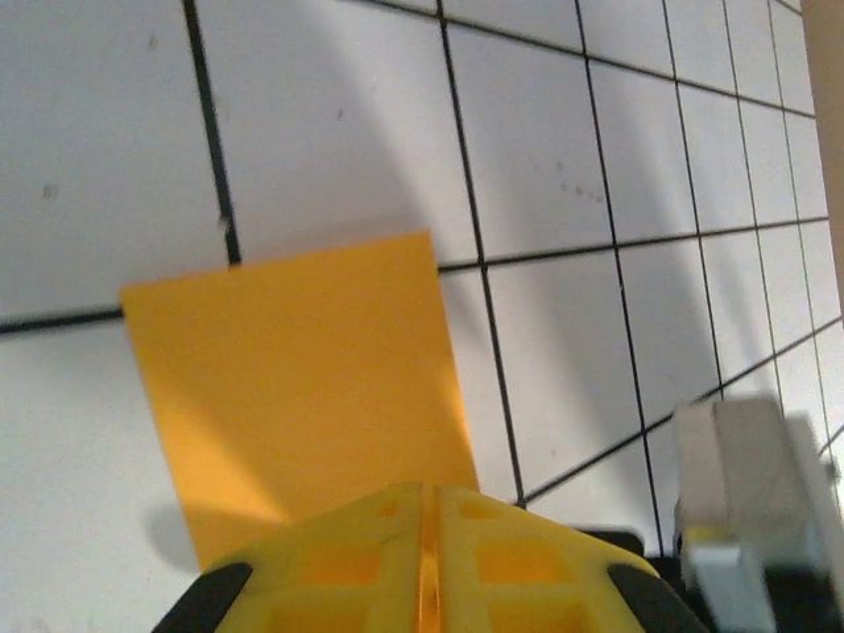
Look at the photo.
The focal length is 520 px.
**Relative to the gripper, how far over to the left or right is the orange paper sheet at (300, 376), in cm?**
3.9 to the left

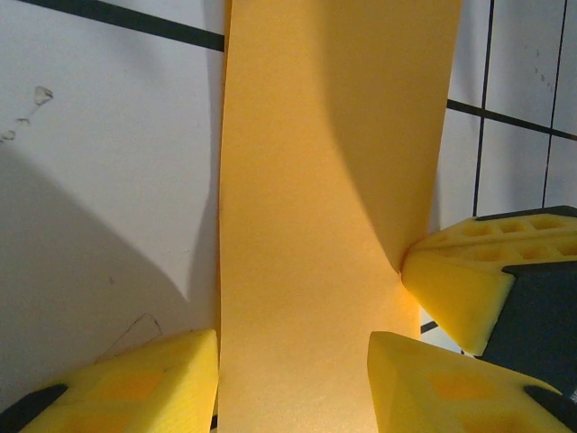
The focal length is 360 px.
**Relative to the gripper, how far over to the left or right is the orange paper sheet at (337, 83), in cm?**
1.4 to the right

